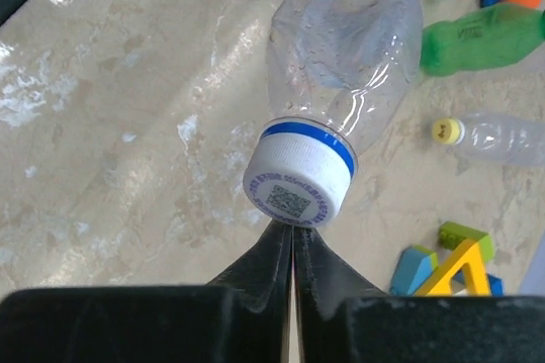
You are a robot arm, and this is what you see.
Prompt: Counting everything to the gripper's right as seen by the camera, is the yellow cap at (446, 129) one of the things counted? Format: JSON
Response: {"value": "yes"}

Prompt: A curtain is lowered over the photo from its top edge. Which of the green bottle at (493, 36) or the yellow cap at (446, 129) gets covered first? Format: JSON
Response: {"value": "the green bottle"}

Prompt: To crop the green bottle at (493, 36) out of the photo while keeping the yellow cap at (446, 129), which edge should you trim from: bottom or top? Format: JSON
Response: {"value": "top"}

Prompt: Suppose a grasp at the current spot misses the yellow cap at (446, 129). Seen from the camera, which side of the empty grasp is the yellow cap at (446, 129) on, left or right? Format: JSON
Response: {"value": "right"}

